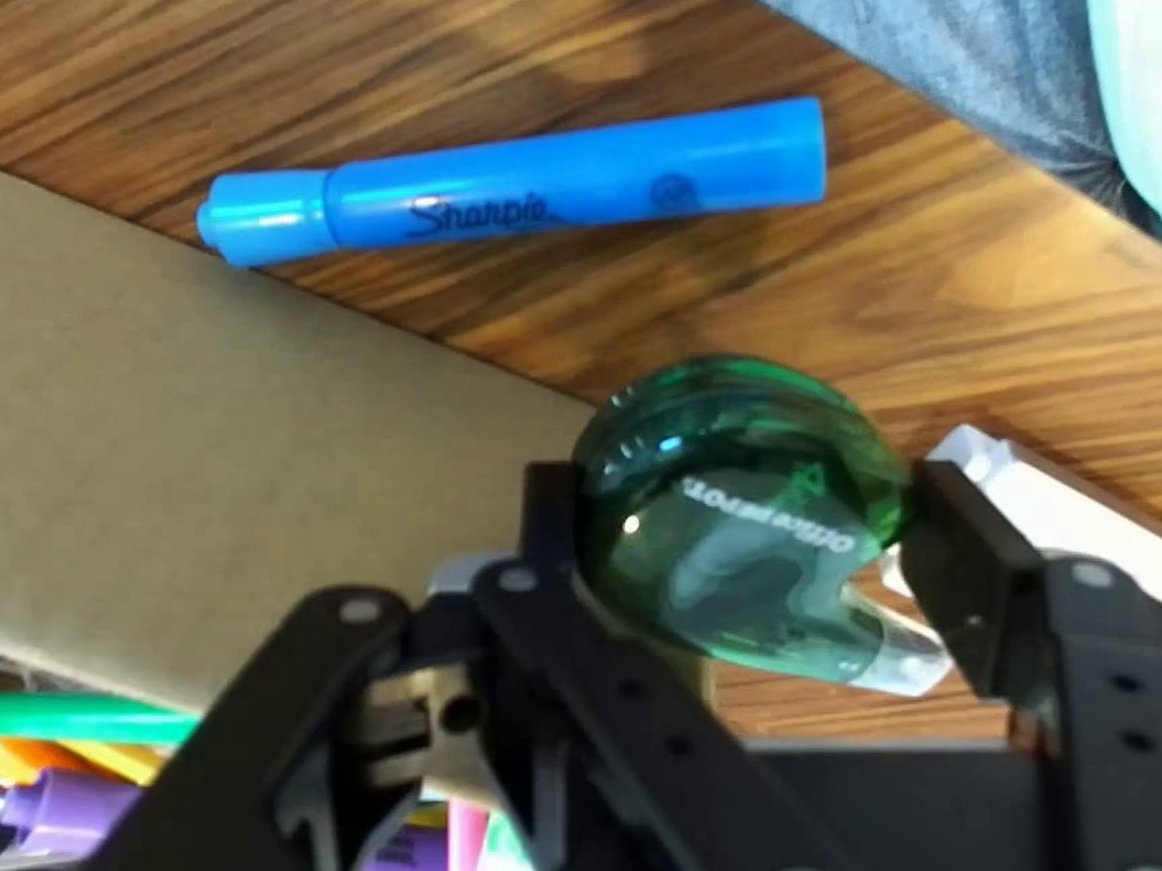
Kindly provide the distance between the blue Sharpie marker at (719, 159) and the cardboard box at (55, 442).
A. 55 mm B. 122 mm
B
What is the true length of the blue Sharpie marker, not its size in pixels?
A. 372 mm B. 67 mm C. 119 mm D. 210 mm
C
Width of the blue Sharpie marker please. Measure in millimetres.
17 mm.
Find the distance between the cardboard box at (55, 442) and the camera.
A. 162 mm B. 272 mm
A
